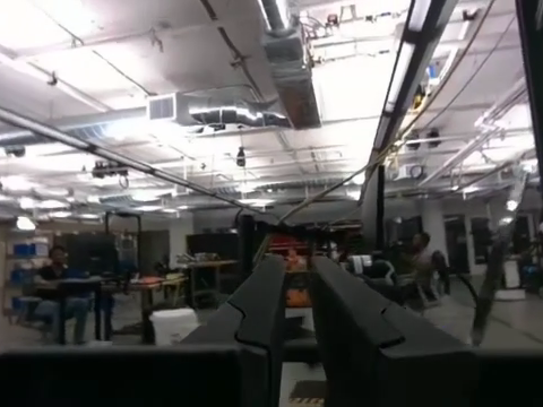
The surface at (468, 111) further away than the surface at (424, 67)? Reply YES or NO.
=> YES.
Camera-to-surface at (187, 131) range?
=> 14.7 feet.
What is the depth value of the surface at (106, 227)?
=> 17.8 feet.
